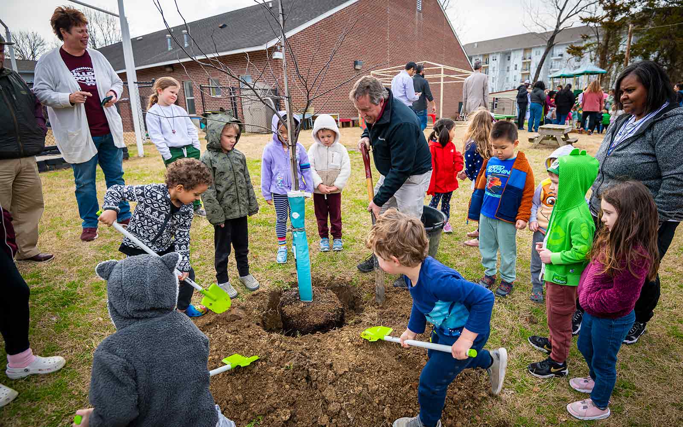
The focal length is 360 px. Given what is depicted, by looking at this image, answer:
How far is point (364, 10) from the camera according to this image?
19.9 metres

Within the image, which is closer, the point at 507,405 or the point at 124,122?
the point at 507,405

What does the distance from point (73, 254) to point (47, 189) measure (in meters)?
4.23

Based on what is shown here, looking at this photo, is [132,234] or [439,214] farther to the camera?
[439,214]

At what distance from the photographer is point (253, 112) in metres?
17.2

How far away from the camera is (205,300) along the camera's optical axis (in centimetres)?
298

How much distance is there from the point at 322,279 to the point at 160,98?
3.46m

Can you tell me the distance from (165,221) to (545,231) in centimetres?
326

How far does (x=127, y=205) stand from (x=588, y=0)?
3163 cm

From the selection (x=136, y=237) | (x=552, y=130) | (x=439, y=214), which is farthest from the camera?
(x=552, y=130)

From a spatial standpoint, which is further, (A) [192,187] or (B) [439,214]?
(B) [439,214]

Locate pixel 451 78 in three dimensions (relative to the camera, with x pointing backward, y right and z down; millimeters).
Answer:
(-27453, 8357, -10200)

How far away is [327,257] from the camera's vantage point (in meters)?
4.58

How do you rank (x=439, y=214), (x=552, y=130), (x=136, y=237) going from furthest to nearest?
(x=552, y=130) → (x=439, y=214) → (x=136, y=237)

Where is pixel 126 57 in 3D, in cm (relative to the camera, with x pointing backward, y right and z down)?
(-1081, -641, -467)

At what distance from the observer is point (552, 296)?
100 inches

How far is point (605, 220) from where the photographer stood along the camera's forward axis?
2105mm

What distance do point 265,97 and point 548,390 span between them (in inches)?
117

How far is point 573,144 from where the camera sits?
466 inches

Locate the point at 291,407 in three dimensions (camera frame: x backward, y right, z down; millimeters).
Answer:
(-2363, -324, 1262)

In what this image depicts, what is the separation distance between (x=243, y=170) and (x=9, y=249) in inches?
74.3

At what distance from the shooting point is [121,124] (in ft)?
16.8

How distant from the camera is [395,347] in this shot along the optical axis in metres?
2.84
